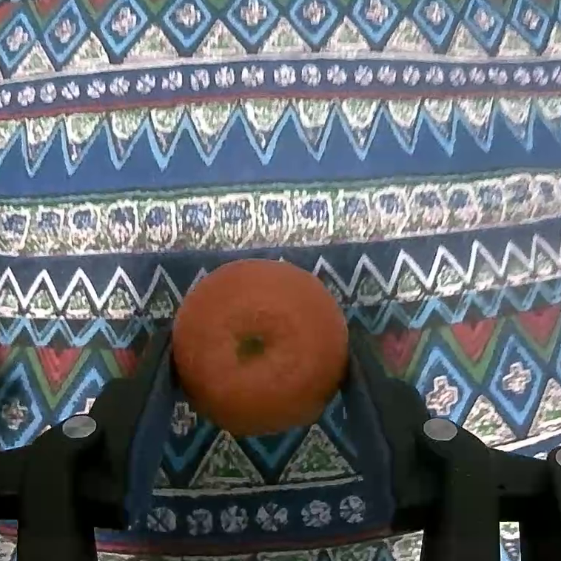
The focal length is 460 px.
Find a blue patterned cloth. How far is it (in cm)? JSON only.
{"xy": [435, 142], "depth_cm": 22.0}
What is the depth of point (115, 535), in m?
0.140
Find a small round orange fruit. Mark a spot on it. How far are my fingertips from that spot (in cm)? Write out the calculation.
Where the fingertips would meet: pixel (262, 354), depth ≈ 12.9 cm
Small round orange fruit: pixel (259, 339), depth ≈ 9.0 cm
Forward = object depth − fingertip depth = 9.0 − 12.9 = -3.9 cm
Right of the fingertips ≈ -0.1 cm
Down from the fingertips ≈ -1.4 cm
Total distance = √(forward² + right² + down²) = √((-3.9)² + (-0.1)² + (-1.4)²) = 4.1 cm
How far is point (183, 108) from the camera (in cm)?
22.6
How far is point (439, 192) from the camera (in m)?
0.210
